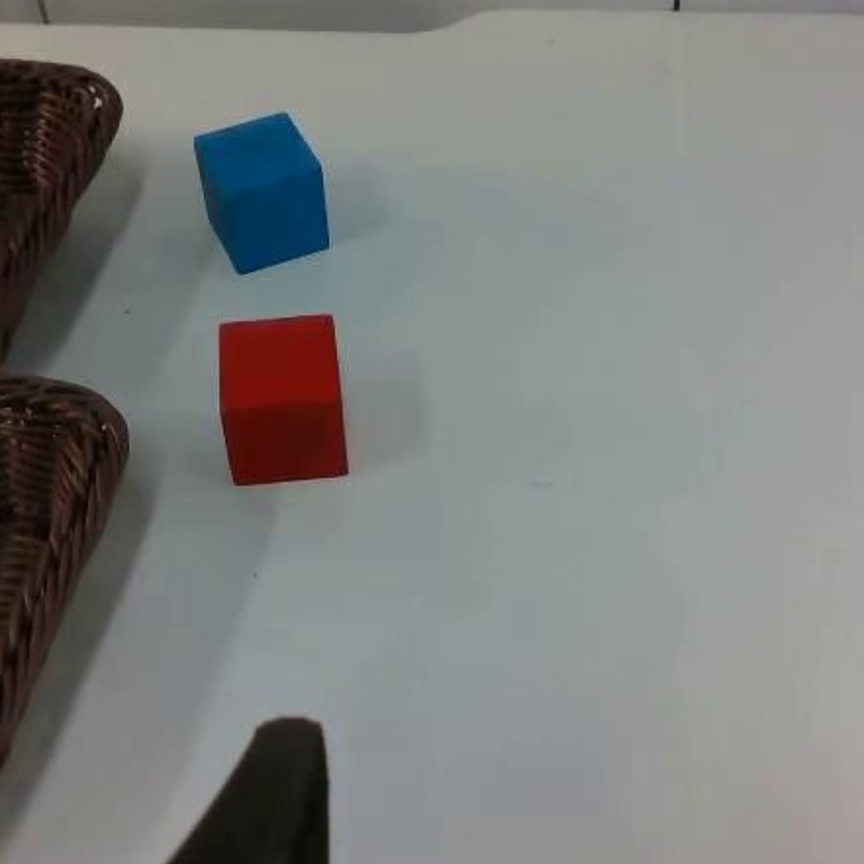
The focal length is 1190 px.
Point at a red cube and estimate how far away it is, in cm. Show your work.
Pixel: (281, 398)
Edges: (273, 320), (288, 480)
Apparent span = sqrt((288 - 273)^2 + (480 - 320)^2) = 161 px
Physical span: about 6.6 cm
Distance from the camera = focal length * physical span / apparent span = 1190 * 6.6 / 161 = 48.8 cm
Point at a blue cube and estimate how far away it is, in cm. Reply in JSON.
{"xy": [261, 192], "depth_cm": 55.1}
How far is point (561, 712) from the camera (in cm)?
42.4
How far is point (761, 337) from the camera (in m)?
0.540
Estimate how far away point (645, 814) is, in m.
0.398
